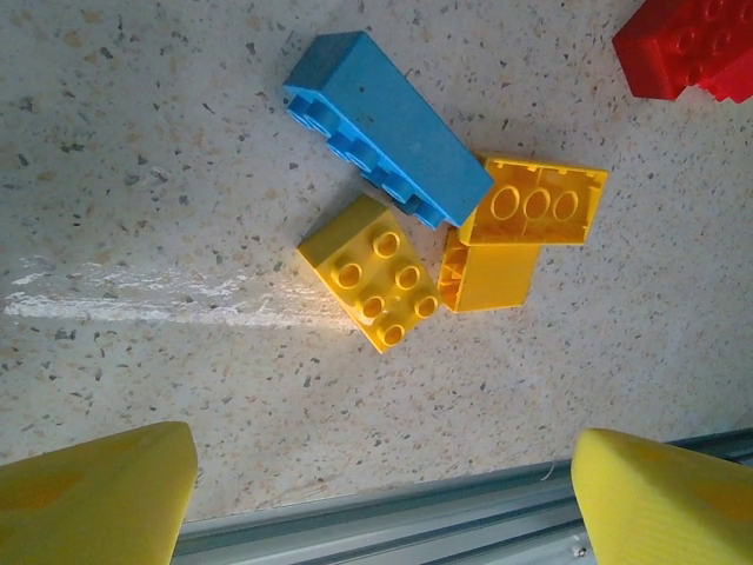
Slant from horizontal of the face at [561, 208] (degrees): 3
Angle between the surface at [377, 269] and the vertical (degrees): 87
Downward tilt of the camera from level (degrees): 53
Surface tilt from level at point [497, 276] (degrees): 1
